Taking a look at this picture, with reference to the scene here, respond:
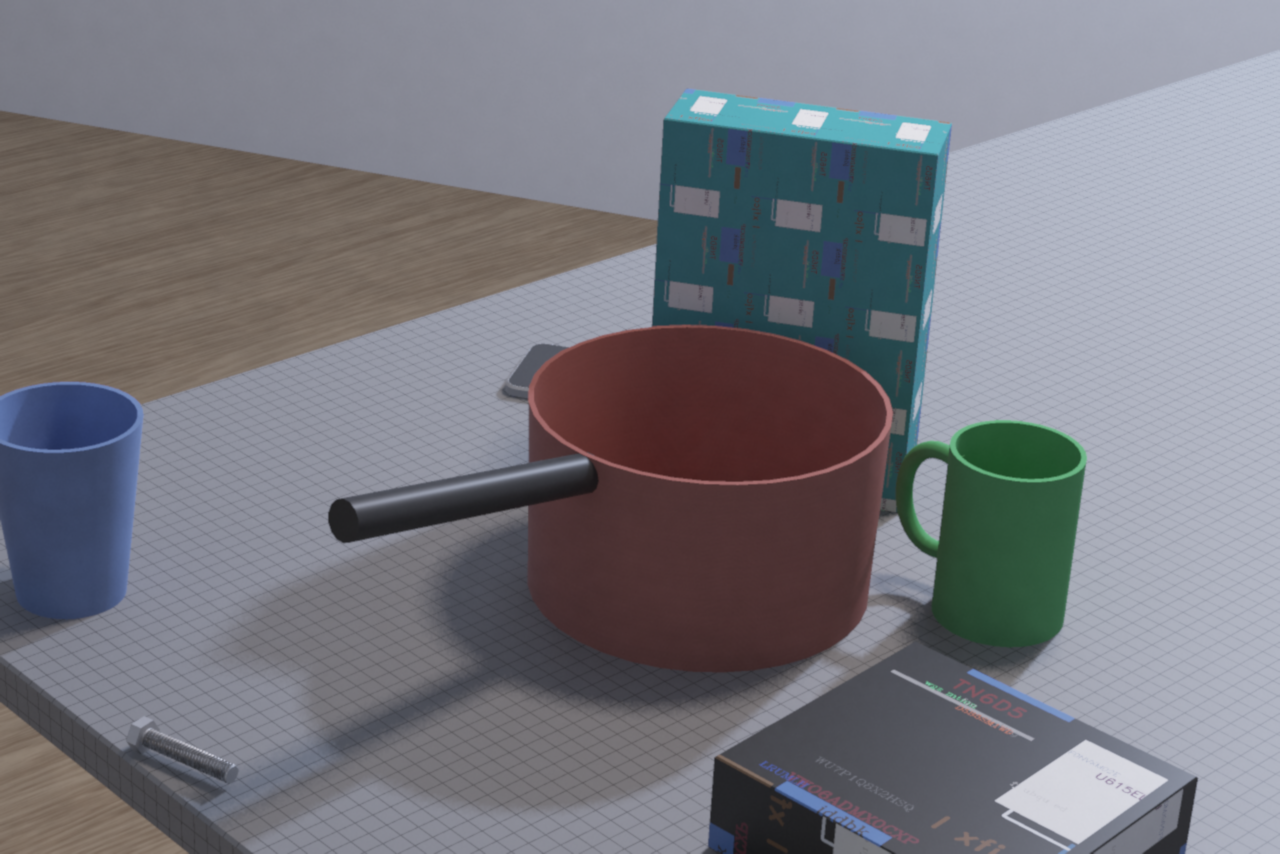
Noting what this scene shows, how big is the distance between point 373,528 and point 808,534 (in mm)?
250

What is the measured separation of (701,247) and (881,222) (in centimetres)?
10.8

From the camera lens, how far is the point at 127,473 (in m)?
1.391

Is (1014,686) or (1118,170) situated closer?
(1014,686)

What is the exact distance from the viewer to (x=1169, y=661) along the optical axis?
1433mm

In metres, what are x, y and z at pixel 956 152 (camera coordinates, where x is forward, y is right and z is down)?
(2.144, 0.259, -0.225)

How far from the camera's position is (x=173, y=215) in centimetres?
397.1

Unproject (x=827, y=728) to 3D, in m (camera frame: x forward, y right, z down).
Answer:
(1.258, 0.090, 0.145)

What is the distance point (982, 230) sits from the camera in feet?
6.534

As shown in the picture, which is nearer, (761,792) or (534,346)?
(761,792)

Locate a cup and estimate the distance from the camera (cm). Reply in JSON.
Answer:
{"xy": [69, 495], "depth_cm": 137.2}

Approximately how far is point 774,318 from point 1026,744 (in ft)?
1.220

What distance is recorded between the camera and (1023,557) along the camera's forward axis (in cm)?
141.3

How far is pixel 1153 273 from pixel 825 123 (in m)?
0.508

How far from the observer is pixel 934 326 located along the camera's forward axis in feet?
5.986

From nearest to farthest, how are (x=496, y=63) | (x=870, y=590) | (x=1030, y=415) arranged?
(x=870, y=590) → (x=1030, y=415) → (x=496, y=63)

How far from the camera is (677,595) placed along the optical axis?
4.520ft

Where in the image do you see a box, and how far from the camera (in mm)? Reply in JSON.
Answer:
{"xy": [806, 234], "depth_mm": 1510}

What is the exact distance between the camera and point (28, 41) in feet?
14.023
